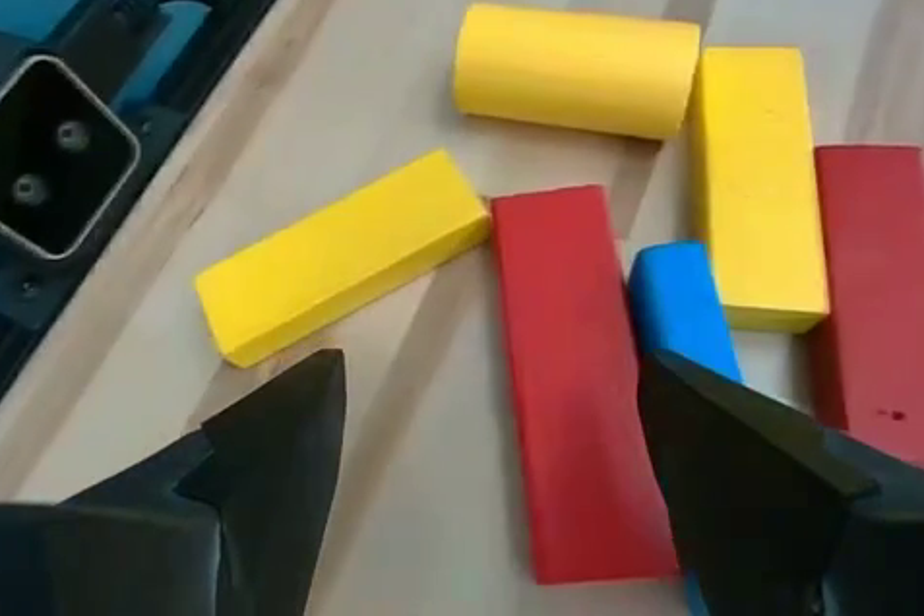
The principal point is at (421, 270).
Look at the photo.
camera frame is x right, y down, z forward. where is the yellow cylinder, in meters?
Answer:
(0.040, -0.050, 0.157)
